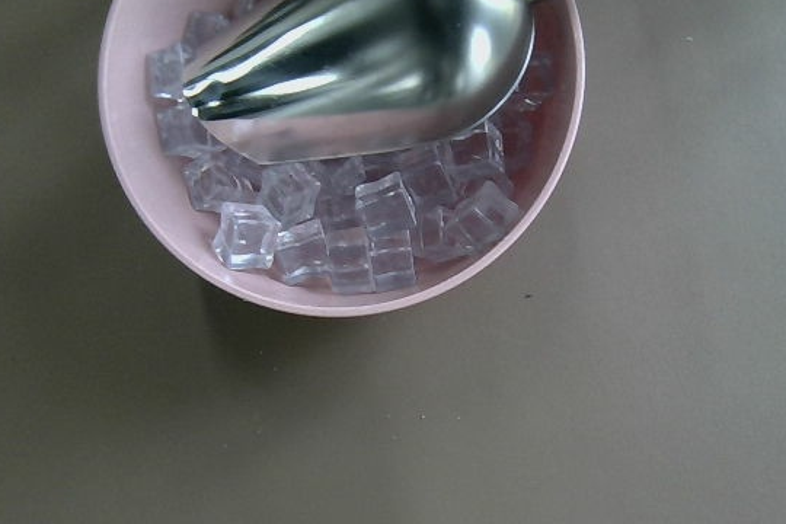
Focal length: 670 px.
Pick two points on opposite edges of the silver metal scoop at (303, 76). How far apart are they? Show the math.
Physical size: about 14.4 cm
Opposite edges: (182, 76), (521, 76)
Apparent size = 521 - 182 = 339 px
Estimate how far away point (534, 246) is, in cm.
35.5
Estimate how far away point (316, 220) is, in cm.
30.8
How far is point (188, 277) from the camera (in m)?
0.366
